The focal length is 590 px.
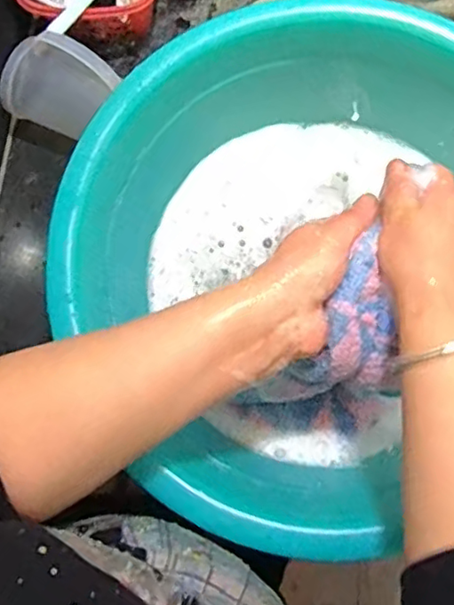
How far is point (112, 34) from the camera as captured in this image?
0.62 m

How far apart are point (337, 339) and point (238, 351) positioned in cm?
7.1

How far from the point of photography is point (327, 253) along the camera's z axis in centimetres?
35.8

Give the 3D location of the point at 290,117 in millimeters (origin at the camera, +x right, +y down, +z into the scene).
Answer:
(61, -177, 539)

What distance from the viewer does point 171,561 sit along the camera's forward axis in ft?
1.10

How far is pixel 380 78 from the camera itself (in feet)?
1.52

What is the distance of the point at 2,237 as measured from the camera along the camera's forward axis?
1.978 feet

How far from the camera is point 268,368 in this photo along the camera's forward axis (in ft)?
1.19

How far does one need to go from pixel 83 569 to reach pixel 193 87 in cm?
34.3

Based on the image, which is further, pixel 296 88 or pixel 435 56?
pixel 296 88

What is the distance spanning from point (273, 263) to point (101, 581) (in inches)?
7.39

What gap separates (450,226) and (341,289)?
0.08 m

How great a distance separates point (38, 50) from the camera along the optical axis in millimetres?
546

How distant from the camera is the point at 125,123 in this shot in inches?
17.19

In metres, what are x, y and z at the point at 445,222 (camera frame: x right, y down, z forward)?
(0.142, -0.053, 0.369)

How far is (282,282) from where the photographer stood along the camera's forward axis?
350 millimetres

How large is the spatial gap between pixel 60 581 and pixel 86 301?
23.0 centimetres

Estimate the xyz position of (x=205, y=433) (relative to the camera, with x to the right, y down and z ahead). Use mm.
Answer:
(-14, 94, 461)

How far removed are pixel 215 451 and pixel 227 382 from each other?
11.1cm
